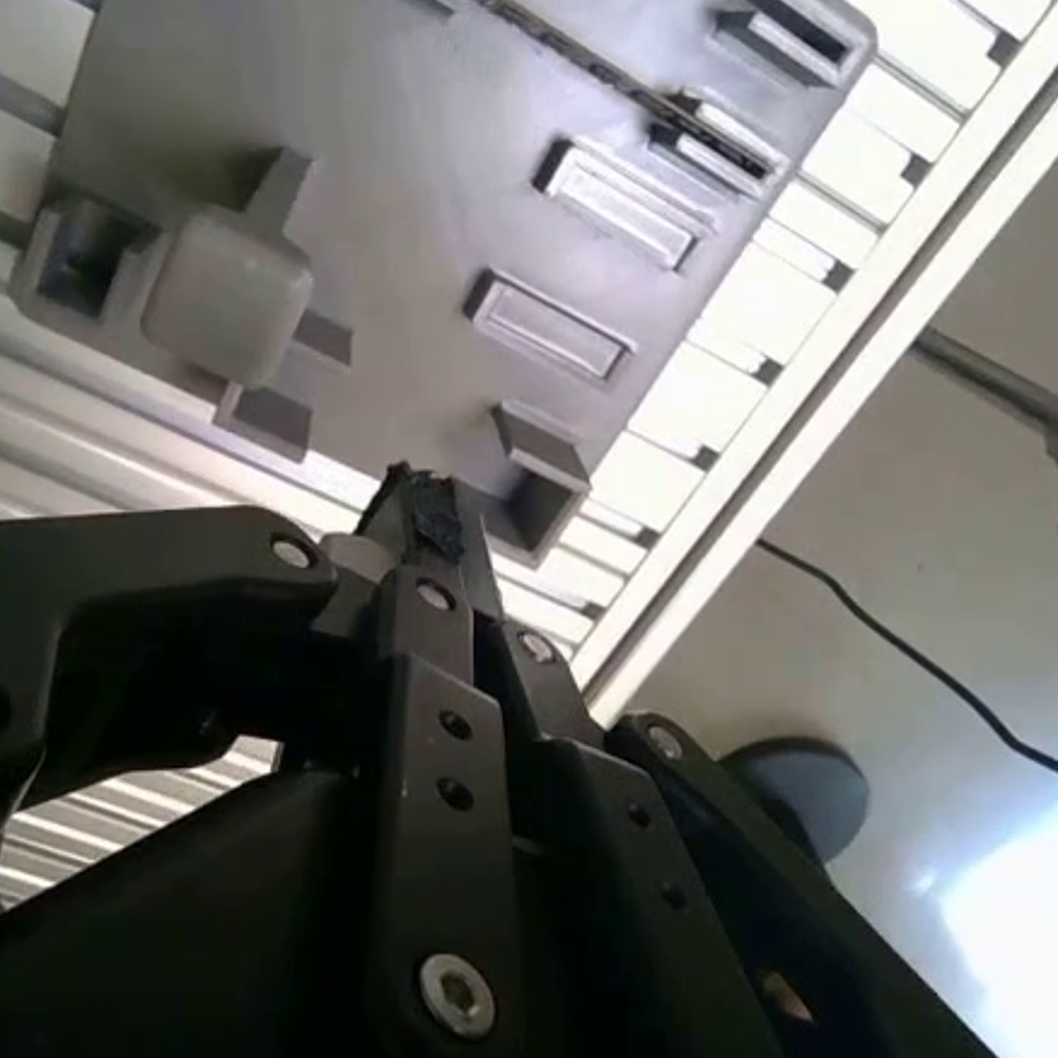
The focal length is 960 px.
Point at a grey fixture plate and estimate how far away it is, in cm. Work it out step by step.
Location: (489, 182)
Endpoints: (92, 30), (714, 289)
Span in pixels = sqrt((714 - 92)**2 + (289 - 30)**2) = 674 px
Real span ~ 21.7 cm
Depth = focal length * real span / span in pixels = 960 * 21.7 / 674 = 30.9 cm
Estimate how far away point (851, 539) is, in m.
1.309
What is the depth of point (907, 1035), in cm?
8.2
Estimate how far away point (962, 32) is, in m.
0.299
